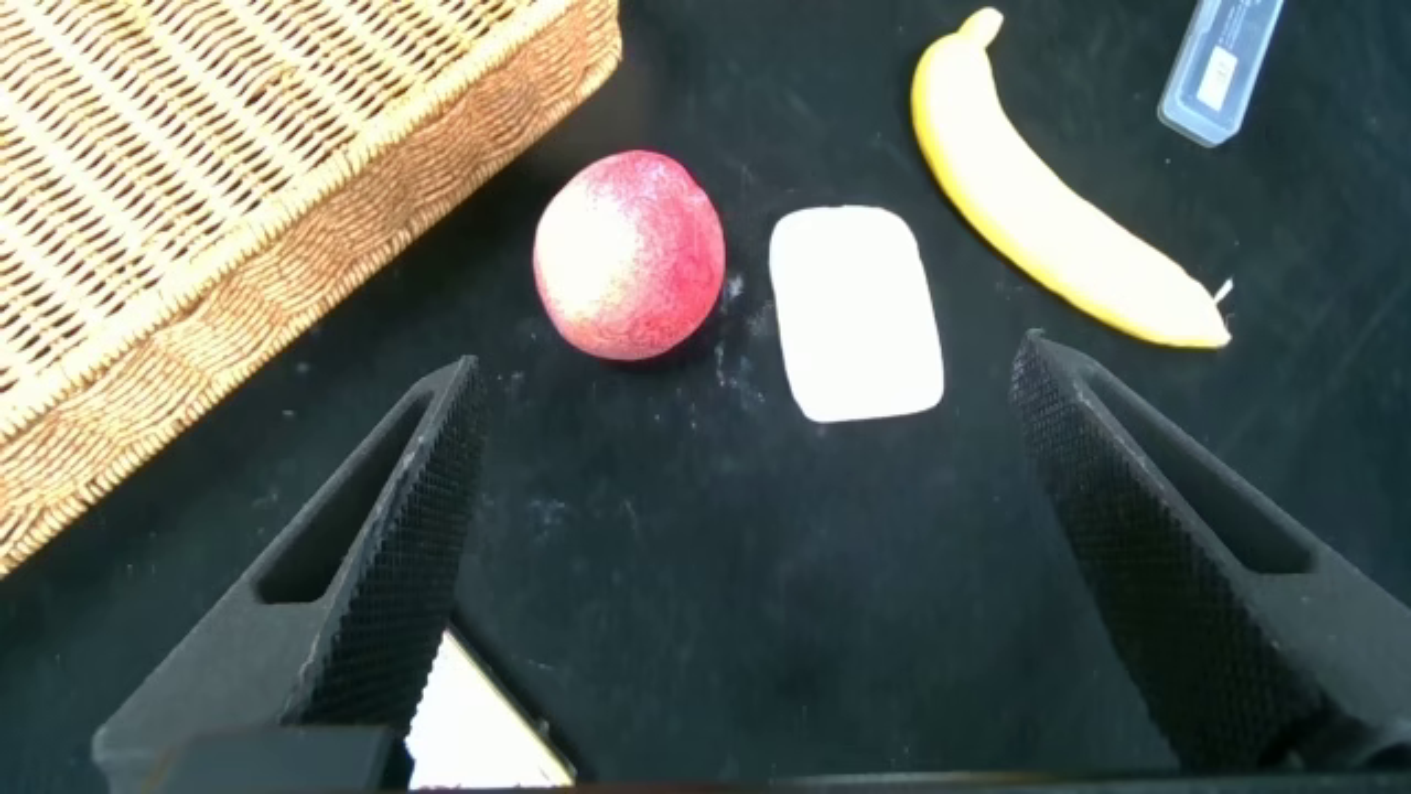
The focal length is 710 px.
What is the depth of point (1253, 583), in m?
0.073
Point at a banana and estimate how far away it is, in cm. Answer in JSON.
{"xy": [1054, 195], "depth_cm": 28.9}
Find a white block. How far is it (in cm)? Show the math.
Pixel: (858, 309)
Edge pixels: (839, 208), (871, 417)
Span in the image = sqrt((871 - 839)^2 + (417 - 208)^2) = 211 px
Real span ≈ 8.8 cm
Distance from the camera = focal length * real span / span in the image = 710 * 8.8 / 211 = 29.6 cm
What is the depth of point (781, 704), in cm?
26.4
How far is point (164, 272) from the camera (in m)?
0.257
